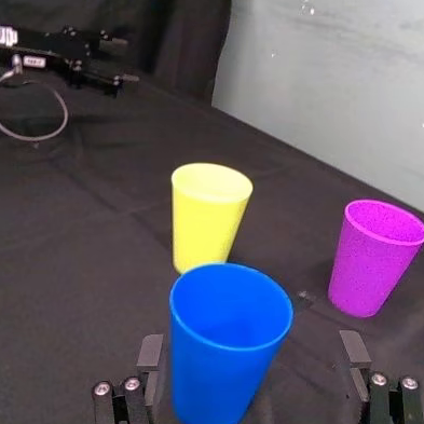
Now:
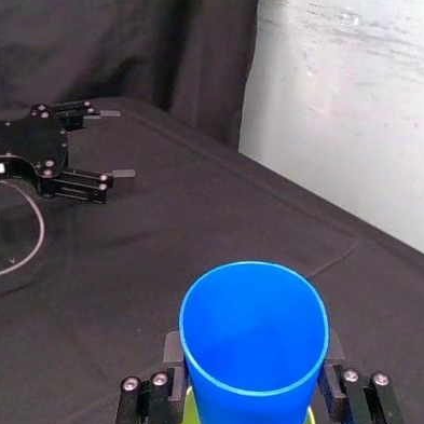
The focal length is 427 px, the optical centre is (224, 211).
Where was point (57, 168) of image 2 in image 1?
[84, 66]
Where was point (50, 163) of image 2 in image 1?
[79, 62]
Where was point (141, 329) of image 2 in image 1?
[135, 188]
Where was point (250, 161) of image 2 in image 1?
[220, 111]
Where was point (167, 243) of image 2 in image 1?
[153, 149]
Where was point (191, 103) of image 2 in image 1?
[171, 73]
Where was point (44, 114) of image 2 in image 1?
[73, 33]
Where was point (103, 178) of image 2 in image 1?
[116, 78]
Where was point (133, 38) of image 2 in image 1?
[126, 9]
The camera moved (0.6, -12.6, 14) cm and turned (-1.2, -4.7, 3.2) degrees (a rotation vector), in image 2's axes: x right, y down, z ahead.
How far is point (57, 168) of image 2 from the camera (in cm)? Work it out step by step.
Same point in image 1: (84, 66)
Lens distortion: small
Without the rotation = (84, 66) rotated by (1.2, 4.7, -3.2) degrees = (113, 67)
Disparity in y = 67 - 168 = -101 px
Pixels from centre = 67 - 211 = -144 px
Depth = (focal length · move down - pixels from centre · move ahead) / disparity = (427 · (-12.6) - (-144) · 14) / (-101) = (-5380.2 - (-2016)) / (-101) = -3364.2 / (-101) = 33.3 cm
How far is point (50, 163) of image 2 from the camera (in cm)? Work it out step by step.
Same point in image 1: (79, 62)
Lens distortion: small
Without the rotation = (79, 62) rotated by (1.2, 4.7, -3.2) degrees = (108, 63)
Disparity in y = 63 - 163 = -100 px
Pixels from centre = 63 - 211 = -148 px
Depth = (focal length · move down - pixels from centre · move ahead) / disparity = (427 · (-12.6) - (-148) · 14) / (-100) = (-5380.2 - (-2072)) / (-100) = -3308.2 / (-100) = 33.1 cm
